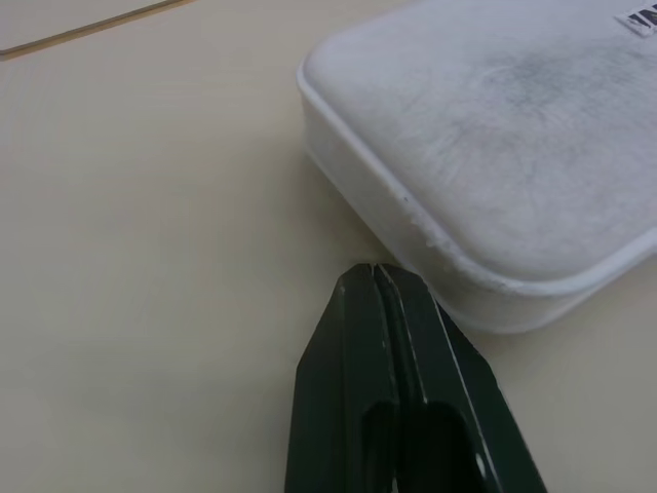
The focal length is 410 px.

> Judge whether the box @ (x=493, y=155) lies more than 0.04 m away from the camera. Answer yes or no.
Yes
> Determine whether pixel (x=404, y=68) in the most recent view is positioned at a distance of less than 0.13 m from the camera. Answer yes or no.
Yes
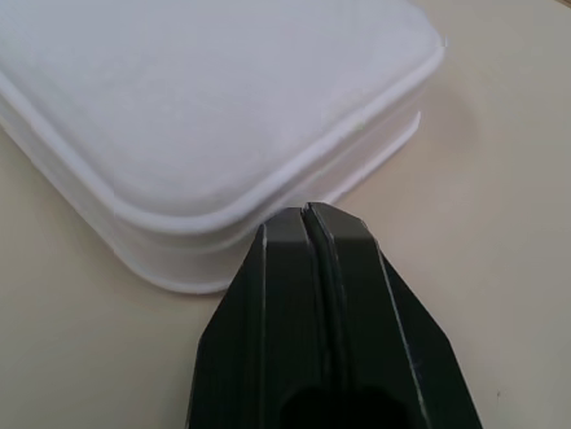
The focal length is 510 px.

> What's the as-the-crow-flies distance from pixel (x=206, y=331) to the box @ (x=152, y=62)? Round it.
0.05 m
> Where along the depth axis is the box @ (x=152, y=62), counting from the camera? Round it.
0.09 m
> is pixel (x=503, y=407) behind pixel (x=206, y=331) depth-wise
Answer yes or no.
Yes
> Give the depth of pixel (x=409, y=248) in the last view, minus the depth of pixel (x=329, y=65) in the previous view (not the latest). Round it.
0.02 m
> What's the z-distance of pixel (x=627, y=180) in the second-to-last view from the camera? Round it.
0.07 m
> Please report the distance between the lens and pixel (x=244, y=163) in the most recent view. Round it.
0.08 m
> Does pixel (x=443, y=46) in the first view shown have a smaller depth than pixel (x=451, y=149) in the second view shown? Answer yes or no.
Yes
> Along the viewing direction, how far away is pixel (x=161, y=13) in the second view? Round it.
0.10 m
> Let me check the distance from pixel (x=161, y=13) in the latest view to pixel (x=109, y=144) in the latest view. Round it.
0.04 m
